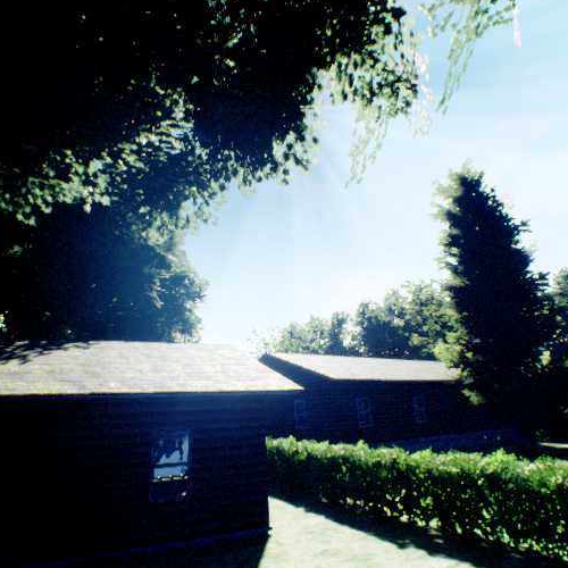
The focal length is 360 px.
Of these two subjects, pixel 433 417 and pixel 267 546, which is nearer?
pixel 267 546

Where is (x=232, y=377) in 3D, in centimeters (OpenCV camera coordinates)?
(-149, 263, 1014)

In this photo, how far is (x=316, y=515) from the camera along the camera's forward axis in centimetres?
1122

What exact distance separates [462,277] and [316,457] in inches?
777

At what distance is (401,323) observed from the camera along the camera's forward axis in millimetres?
59661

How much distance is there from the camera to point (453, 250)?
28991 millimetres

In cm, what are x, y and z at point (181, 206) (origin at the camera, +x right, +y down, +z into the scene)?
(-291, -218, 1000)

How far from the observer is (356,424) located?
2058cm

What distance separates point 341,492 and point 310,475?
1.70 m

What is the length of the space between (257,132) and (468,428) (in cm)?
2592

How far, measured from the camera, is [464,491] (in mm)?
9076

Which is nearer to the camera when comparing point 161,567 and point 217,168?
point 161,567

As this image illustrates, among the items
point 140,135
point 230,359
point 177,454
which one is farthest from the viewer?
point 177,454

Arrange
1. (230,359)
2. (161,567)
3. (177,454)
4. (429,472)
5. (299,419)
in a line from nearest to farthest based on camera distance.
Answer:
(161,567), (429,472), (230,359), (177,454), (299,419)

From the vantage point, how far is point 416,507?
9.82 metres

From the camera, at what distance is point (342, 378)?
19.3 m

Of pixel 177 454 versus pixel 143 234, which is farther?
pixel 177 454

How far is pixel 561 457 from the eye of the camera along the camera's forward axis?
21.2 meters

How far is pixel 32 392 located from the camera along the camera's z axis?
715 centimetres

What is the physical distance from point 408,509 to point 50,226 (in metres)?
22.7

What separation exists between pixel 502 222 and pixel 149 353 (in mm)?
25821

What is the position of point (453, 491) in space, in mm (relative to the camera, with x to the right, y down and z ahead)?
(4073, 5023, 9147)

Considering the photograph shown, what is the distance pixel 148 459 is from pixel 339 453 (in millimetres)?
6477
